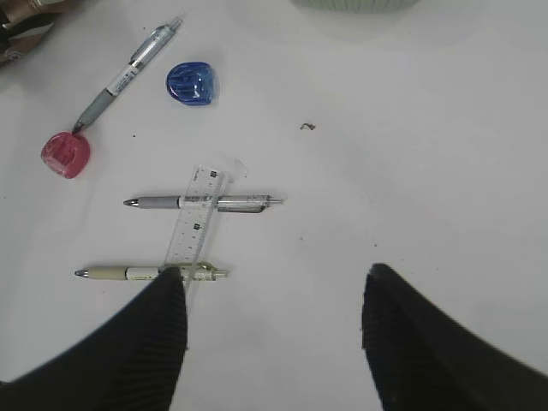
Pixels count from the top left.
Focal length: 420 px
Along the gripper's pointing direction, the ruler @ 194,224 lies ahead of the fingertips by 9.3 inches.
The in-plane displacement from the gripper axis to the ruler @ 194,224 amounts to 2.6 inches left and 4.5 inches down.
